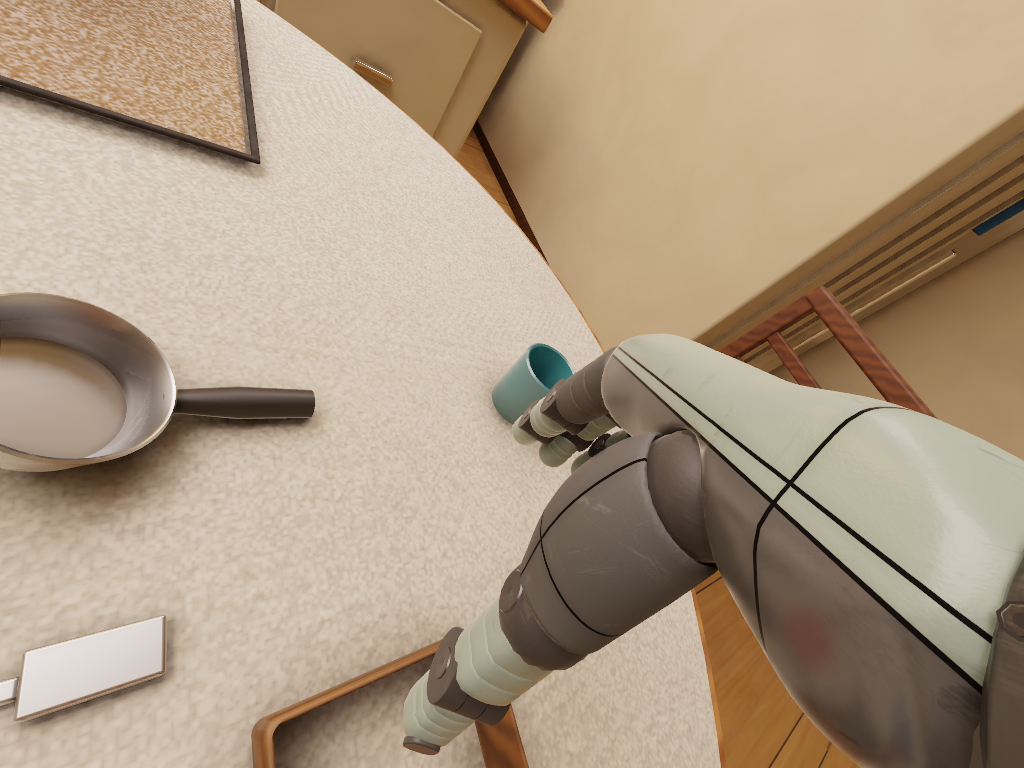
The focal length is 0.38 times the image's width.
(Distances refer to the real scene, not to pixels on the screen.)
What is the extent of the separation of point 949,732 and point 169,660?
303 mm

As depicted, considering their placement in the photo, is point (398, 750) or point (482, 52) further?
point (482, 52)

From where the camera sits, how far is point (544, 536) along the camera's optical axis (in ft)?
0.338

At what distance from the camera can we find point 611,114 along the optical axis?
192.4 cm

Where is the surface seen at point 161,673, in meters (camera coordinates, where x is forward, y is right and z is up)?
(0.206, -0.174, -0.144)

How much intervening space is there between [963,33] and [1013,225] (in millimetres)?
1182

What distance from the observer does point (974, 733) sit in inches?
1.77

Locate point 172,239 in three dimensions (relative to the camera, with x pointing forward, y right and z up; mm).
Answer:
(342, -280, 119)

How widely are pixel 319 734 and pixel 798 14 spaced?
6.839 feet

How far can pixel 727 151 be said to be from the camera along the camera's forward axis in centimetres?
152.3

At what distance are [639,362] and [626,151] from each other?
6.805 feet

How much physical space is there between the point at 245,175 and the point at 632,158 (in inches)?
70.98

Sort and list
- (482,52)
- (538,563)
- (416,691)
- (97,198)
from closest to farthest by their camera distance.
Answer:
(538,563)
(416,691)
(97,198)
(482,52)

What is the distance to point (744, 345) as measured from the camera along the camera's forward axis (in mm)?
1195

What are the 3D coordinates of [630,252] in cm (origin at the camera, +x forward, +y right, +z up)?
(183.4, 52.5, 58.2)

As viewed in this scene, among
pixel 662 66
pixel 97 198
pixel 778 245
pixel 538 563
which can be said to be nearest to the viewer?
pixel 538 563

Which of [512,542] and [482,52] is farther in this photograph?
[482,52]

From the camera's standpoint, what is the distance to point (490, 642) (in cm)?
11.5

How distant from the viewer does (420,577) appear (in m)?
0.310

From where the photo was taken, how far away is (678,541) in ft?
0.279

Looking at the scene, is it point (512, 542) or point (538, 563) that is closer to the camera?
point (538, 563)

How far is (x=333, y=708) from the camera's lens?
0.243 m

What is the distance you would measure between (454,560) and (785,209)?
62.57 inches
